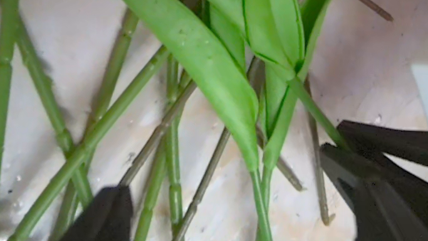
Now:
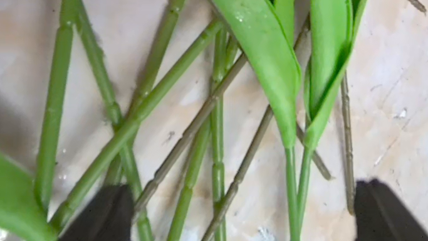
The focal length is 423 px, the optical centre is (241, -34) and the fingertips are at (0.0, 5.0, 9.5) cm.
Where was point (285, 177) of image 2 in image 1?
[252, 192]
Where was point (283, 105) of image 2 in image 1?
[238, 126]
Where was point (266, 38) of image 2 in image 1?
[211, 63]
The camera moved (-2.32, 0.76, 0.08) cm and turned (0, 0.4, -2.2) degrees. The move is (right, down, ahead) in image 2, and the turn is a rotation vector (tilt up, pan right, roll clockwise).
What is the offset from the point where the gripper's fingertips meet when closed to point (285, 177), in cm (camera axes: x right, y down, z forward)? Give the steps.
Same point in image 1: (252, 192)
Lens distortion: small
With the camera's turn undone = (252, 192) rotated by (0, -0.4, 2.2) degrees = (240, 192)
Parallax in x = 240 - 285 = -45 px
Pixels from centre = 240 - 241 = -1 px
Depth = (focal length × move right - pixels from centre × move ahead) / parallax = (423 × (-2.32) - (-1) × 0.08) / (-45) = (-981.36 - (-0.08)) / (-45) = -981.28 / (-45) = 21.8 cm
Right of the camera ≈ 2.3 cm
Down from the camera ≈ 10.2 cm
From the fingertips = (right, down, depth) - fingertips = (2.3, 10.2, 21.8) - (0.0, 5.0, 9.5) = (2.3, 5.2, 12.3) cm
Would closing now pinch that exact spot? no
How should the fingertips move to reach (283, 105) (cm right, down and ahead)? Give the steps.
Same point in image 1: (238, 126)
Lens distortion: small
With the camera's turn undone = (238, 126) rotated by (0, -0.4, 2.2) degrees = (229, 126)
Parallax in x = 229 - 283 = -54 px
Pixels from centre = 229 - 241 = -12 px
Depth = (focal length × move right - pixels from centre × move ahead) / parallax = (423 × (-2.32) - (-12) × 0.08) / (-54) = (-981.36 - (-0.96)) / (-54) = -980.4 / (-54) = 18.2 cm
Right of the camera ≈ 1.8 cm
Down from the camera ≈ 5.6 cm
From the fingertips = (right, down, depth) - fingertips = (1.8, 5.6, 18.2) - (0.0, 5.0, 9.5) = (1.8, 0.6, 8.7) cm
Would closing now pinch that exact spot? no
